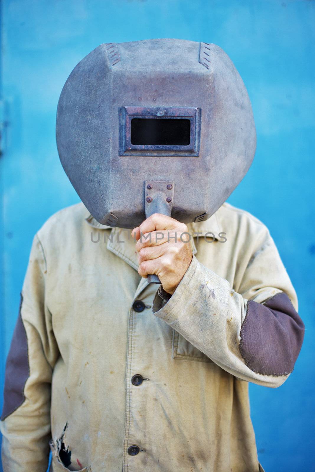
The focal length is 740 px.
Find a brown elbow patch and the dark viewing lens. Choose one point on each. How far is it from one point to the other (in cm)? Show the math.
Brown elbow patch: pixel (271, 336), depth ~ 112.3 cm
Dark viewing lens: pixel (160, 132), depth ~ 111.8 cm
Offset in the image plane ~ 35.6 cm
Depth offset = 112.3 - 111.8 = 0.5 cm
Distance = sqrt(offset in the image plane**2 + depth offset**2) = sqrt(35.6**2 + 0.5**2) = 35.6 cm
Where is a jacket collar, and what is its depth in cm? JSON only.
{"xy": [191, 226], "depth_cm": 125.6}
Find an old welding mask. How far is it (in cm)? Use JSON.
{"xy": [155, 129], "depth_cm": 112.0}
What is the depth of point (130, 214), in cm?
108.2
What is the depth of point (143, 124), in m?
1.112
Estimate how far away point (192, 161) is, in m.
1.071
